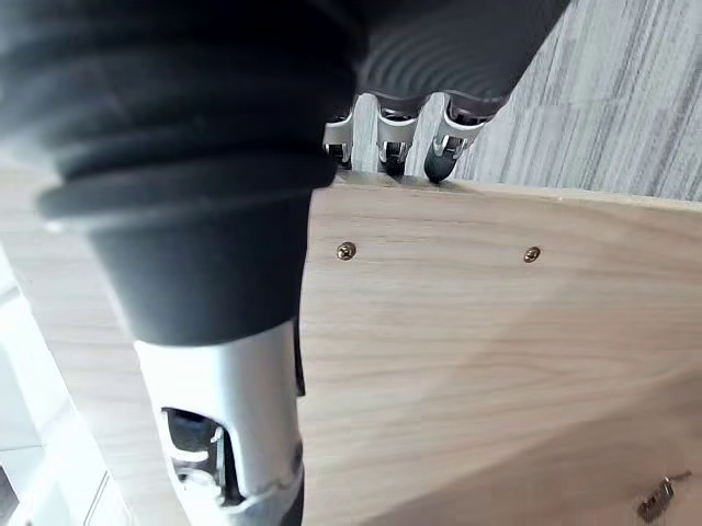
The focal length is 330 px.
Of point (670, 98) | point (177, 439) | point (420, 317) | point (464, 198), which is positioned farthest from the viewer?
point (670, 98)

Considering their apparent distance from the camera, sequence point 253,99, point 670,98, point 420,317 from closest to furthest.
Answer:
point 253,99 < point 420,317 < point 670,98

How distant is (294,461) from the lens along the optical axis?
0.09m

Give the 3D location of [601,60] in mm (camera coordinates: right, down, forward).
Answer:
(575, -480, 713)

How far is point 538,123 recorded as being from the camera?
0.85 m

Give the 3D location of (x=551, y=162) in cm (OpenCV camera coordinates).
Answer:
(53.1, -29.1, 83.3)

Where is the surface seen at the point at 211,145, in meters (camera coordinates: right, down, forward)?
(-0.027, -0.028, 0.069)

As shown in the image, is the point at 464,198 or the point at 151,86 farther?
the point at 464,198

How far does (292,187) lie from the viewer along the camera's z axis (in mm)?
62

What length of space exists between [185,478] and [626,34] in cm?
105.0

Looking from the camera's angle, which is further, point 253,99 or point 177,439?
point 177,439

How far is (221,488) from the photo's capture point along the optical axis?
3.11 inches

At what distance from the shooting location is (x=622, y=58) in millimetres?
695

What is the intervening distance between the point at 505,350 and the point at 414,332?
7.2cm

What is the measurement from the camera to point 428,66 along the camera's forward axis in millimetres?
68

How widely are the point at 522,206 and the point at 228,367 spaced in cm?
17.4

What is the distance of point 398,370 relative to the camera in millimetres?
222

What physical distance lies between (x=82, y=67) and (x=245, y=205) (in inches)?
1.41

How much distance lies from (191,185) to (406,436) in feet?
0.82

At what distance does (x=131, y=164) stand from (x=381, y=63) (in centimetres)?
5.3

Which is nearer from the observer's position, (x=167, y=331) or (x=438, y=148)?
(x=167, y=331)

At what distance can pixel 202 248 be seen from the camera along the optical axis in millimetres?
69

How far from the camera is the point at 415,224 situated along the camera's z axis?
175 mm
